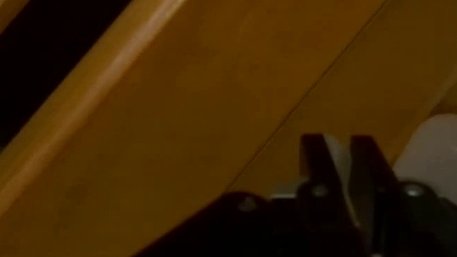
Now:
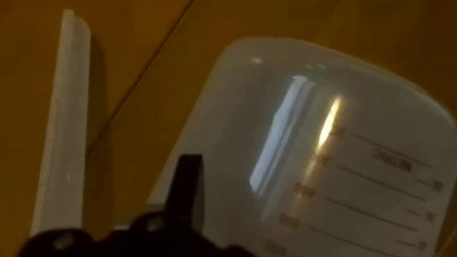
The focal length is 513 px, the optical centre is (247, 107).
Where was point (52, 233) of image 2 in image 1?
on the gripper
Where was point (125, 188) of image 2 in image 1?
out of view
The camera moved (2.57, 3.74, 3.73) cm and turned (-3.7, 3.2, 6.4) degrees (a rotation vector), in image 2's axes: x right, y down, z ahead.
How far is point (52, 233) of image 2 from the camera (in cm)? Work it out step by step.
Match in image 1: it moves with the camera, so can't triangulate
Depth by eye ~ 10.7 cm
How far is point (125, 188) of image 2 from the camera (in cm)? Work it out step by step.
Match in image 1: out of view, so can't triangulate
Depth by eye ~ 23.6 cm
